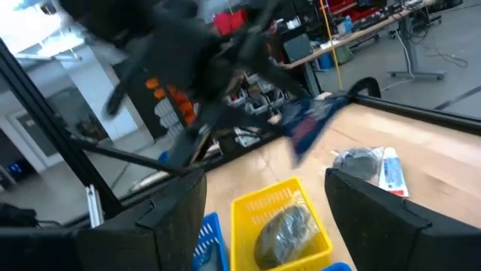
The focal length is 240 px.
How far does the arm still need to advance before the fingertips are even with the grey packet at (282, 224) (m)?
0.164 metres along the approach axis.
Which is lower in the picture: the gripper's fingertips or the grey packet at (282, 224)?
The grey packet at (282, 224) is lower in the picture.
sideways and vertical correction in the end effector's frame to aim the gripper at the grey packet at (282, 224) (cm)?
It's 4.3 centimetres right and 16.5 centimetres down in the gripper's frame.
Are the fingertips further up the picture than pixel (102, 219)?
Yes.
